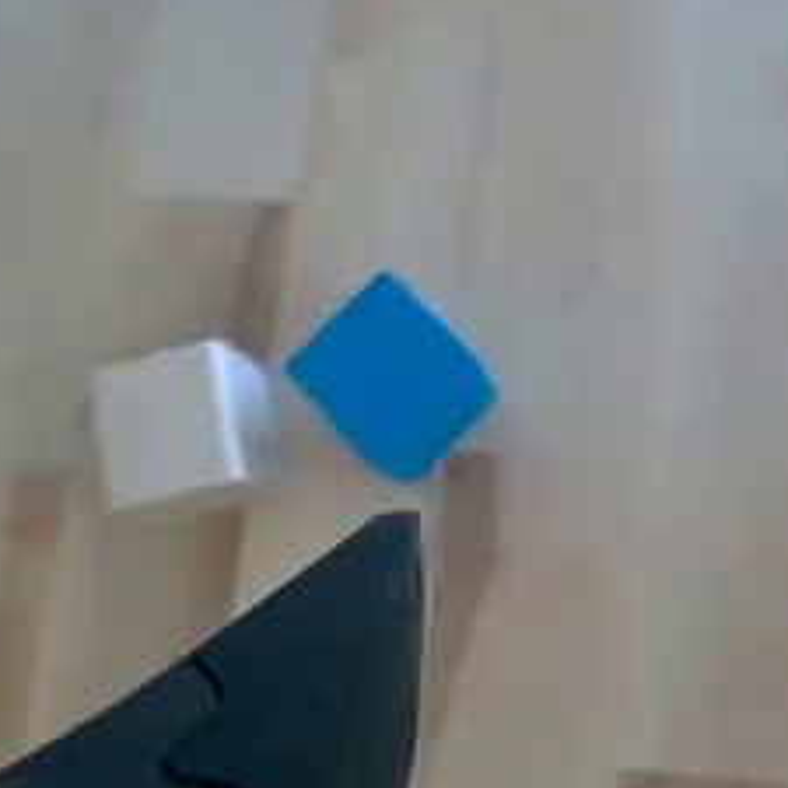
The real-world width of the blue cube seen at (390, 376) is close to 0.036 m.
A string stretched from the blue cube seen at (390, 376) to the tan cube seen at (180, 401) would measure 0.044 m.
